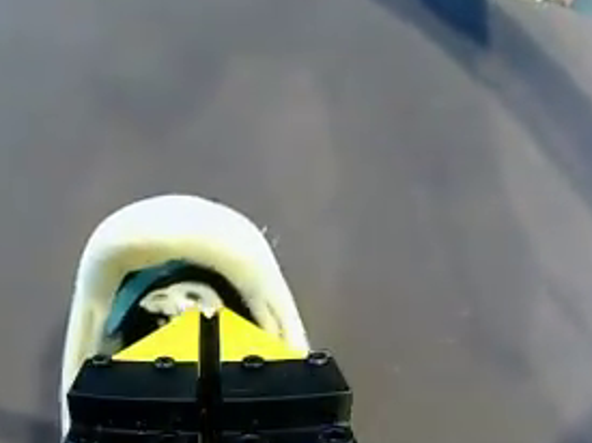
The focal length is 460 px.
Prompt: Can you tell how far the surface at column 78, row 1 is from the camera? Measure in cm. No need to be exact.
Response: roughly 25 centimetres

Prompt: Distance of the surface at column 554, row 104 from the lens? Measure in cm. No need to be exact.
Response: roughly 33 centimetres

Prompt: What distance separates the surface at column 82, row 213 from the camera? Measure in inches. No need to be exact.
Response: roughly 8 inches

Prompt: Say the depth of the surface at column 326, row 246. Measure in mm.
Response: roughly 238 millimetres

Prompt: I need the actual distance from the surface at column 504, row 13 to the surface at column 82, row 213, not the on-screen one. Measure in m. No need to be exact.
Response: roughly 0.38 metres

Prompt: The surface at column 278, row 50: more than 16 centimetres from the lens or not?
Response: yes

